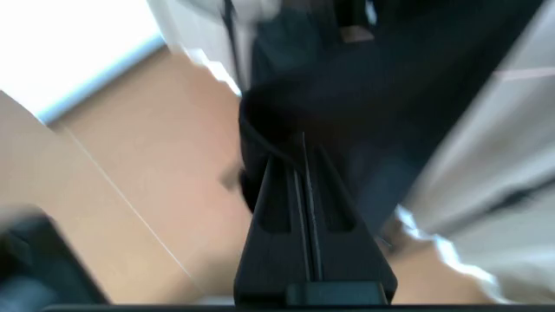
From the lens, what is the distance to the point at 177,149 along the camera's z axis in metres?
1.425

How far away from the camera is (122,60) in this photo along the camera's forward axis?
1.630 meters

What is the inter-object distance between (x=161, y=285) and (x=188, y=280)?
4.52 inches

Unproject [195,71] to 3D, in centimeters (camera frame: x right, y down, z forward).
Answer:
(-47.6, -50.6, 163.0)

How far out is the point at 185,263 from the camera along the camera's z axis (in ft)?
3.995

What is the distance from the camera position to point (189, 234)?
1.263 metres

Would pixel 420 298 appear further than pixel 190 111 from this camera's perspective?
No

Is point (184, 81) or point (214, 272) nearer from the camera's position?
point (214, 272)

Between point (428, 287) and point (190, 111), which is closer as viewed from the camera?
point (428, 287)

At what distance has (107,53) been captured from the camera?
1.546 meters

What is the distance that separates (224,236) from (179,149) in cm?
50.0

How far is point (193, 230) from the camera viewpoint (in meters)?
1.271

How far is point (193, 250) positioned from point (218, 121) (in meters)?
0.665

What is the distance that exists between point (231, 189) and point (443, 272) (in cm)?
101.5

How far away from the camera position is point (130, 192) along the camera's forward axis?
132.9 centimetres

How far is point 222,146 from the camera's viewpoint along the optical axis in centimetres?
144.7

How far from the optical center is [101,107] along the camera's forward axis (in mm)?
1505

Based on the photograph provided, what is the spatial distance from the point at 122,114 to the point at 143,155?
282mm

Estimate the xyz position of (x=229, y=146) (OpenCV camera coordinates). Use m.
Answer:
(-0.247, -0.059, 1.451)

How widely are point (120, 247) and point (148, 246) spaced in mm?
128

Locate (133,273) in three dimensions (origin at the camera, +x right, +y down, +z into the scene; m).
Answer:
(-0.618, 0.496, 1.201)
